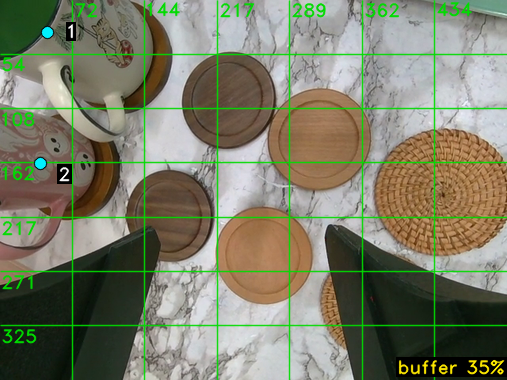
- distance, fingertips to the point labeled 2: 19.1 centimeters
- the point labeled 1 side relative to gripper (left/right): left
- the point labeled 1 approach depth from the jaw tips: 12.0 centimeters
